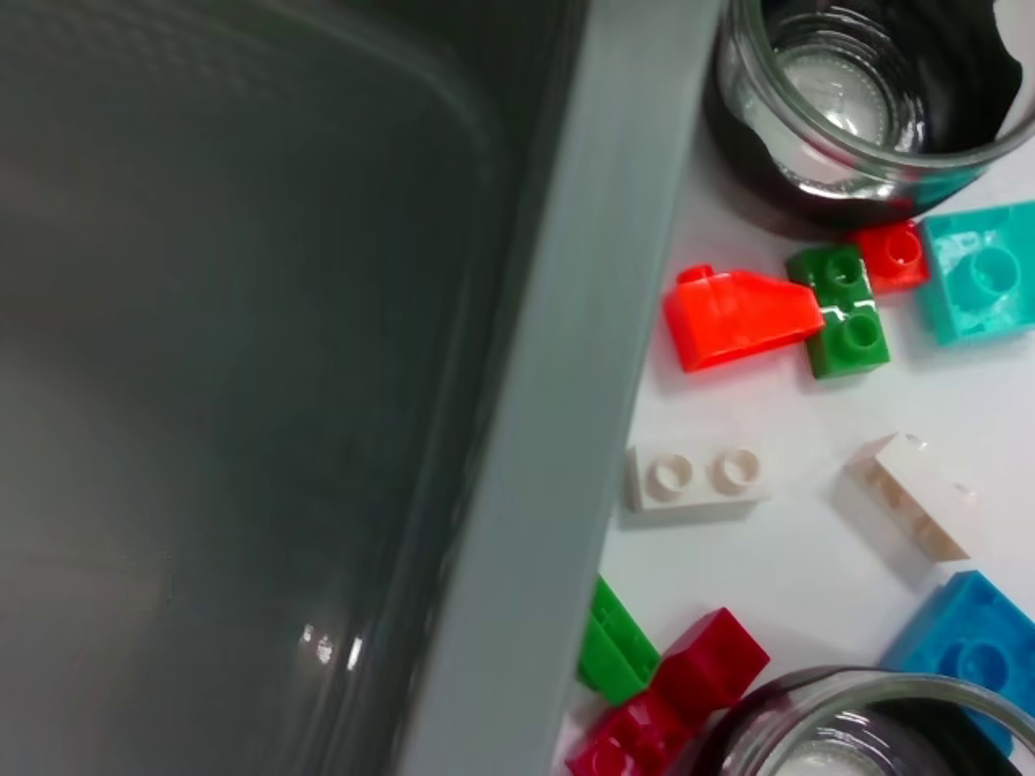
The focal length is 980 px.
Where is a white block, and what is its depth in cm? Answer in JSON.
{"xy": [673, 472], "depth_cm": 23.1}
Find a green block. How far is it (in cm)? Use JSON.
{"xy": [849, 346], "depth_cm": 24.0}
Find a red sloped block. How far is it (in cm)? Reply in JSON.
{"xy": [713, 663], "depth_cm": 22.3}
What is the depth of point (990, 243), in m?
0.25
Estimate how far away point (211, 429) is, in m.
0.23
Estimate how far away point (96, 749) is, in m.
0.21
